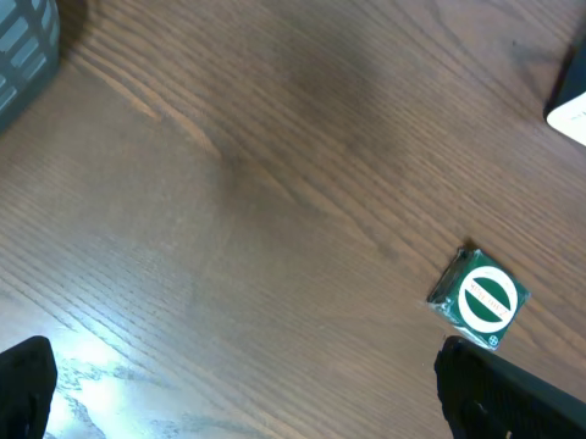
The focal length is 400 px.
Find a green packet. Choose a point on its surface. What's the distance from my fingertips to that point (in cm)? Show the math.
Where the fingertips would meet: pixel (238, 360), depth ≈ 9.5 cm
Green packet: pixel (479, 296), depth ≈ 34.3 cm
Ahead = object depth - fingertip depth = 34.3 - 9.5 = 24.8 cm
Right of the fingertips ≈ 20.7 cm
Down from the fingertips ≈ 3.3 cm
Distance = sqrt(ahead^2 + right^2 + down^2) = sqrt(24.8^2 + 20.7^2 + 3.3^2) = 32.5 cm
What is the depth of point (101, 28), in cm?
33.5
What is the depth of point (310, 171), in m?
0.35
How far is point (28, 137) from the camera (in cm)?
31.9
